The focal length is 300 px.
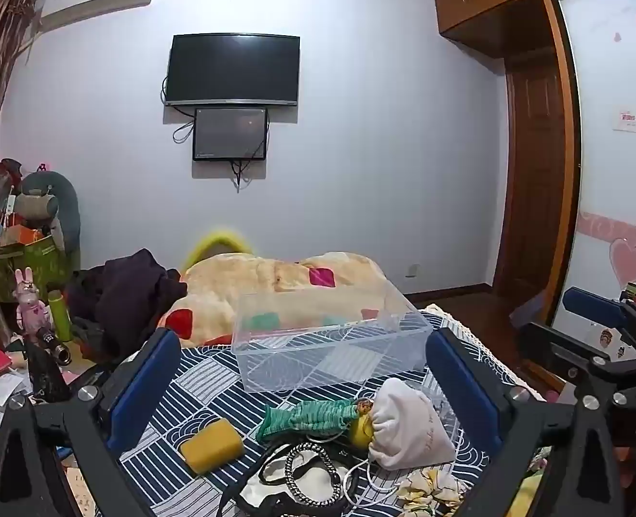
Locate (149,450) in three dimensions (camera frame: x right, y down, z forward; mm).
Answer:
(-186, 220, 243)

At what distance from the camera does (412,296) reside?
2092mm

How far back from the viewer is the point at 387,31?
1.50 meters

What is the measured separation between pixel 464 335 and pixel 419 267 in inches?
66.25

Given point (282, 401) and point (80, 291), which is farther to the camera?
point (80, 291)

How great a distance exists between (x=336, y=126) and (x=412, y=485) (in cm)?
171.3

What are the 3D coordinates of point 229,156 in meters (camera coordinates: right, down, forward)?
(-0.457, -0.527, 1.434)

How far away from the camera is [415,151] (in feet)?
5.87

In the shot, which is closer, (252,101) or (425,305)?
(252,101)

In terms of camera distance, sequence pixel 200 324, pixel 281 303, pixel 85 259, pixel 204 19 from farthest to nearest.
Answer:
pixel 85 259, pixel 204 19, pixel 200 324, pixel 281 303

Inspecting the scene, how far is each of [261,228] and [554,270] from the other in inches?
62.23

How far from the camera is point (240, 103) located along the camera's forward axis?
136.6 centimetres

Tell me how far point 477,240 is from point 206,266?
2.07 meters

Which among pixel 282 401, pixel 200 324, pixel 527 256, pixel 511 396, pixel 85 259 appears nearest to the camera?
pixel 511 396

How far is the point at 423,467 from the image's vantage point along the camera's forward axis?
0.767 feet

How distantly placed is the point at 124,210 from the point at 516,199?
2710 millimetres

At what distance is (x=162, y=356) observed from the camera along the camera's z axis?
94 millimetres

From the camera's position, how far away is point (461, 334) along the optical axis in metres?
0.44

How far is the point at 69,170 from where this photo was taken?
122.0 cm

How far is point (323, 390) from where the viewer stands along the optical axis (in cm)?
36.1

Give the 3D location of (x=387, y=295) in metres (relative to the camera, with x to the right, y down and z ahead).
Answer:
(0.121, 0.065, 0.506)

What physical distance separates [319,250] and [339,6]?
1.60m

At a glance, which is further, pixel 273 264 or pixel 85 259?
pixel 85 259
